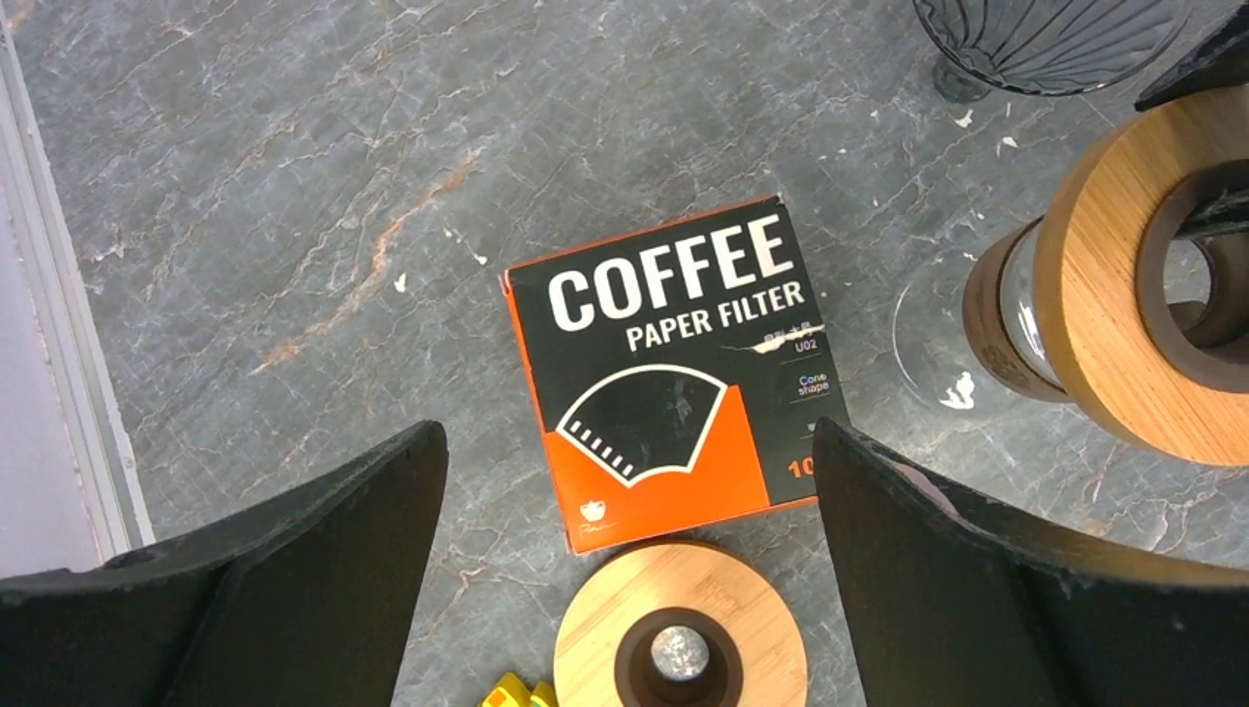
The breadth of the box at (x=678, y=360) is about 5 in.
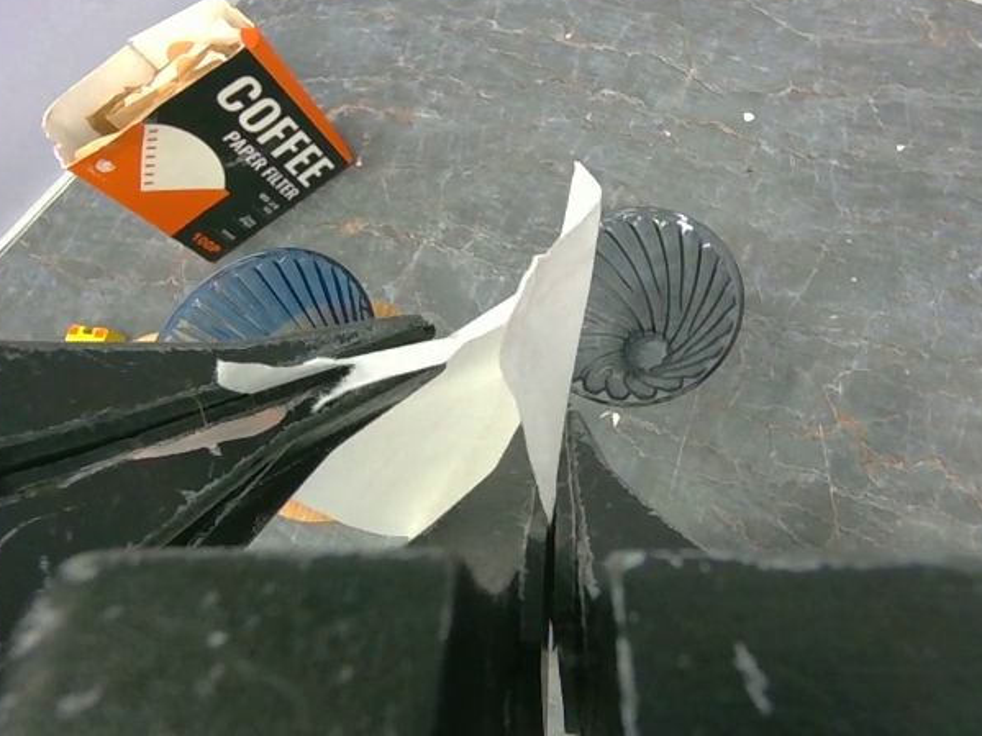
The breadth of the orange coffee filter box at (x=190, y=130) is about 5 in.
